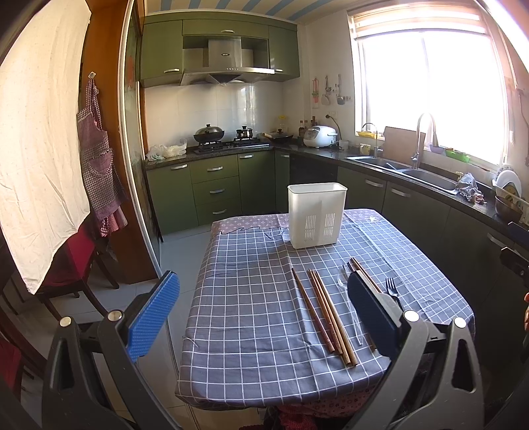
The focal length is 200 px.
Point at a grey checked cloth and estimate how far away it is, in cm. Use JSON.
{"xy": [254, 348], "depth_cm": 27.4}
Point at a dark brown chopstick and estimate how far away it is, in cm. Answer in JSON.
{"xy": [300, 285], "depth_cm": 39.6}
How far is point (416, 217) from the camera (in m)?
0.81
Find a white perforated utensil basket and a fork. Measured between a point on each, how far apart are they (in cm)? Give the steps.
White perforated utensil basket: at (314, 205), depth: about 46.9 cm
Fork: at (390, 284), depth: about 36.5 cm
Gap across the image: about 23.5 cm
Depth gap = 46.9 - 36.5 = 10.4 cm
Distance = sqrt(gap across the image^2 + depth gap^2) = sqrt(23.5^2 + 10.4^2) = 25.7 cm
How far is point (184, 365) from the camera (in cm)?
23.9
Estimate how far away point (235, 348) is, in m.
0.27
